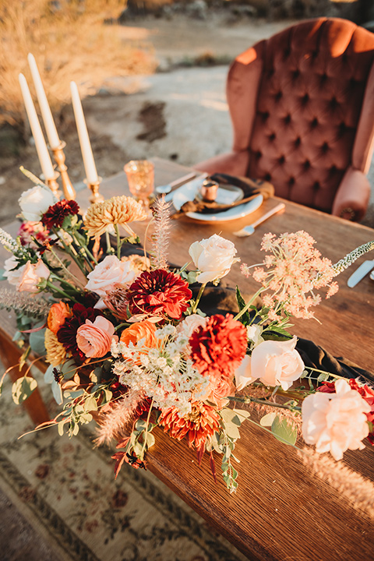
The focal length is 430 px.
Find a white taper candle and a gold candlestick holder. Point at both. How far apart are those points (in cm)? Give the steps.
White taper candle: at (37, 131), depth: about 76.2 cm
Gold candlestick holder: at (64, 171), depth: about 86.9 cm
Offset in the image plane: about 4.9 cm
Depth offset = 86.9 - 76.2 = 10.7 cm
Total distance = sqrt(offset in the image plane^2 + depth offset^2) = sqrt(4.9^2 + 10.7^2) = 11.8 cm
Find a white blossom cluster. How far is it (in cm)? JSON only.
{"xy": [160, 371], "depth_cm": 47.9}
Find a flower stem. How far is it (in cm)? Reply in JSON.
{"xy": [264, 403], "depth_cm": 51.2}
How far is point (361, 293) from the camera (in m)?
0.785
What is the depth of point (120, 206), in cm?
57.7
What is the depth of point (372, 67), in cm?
116.6
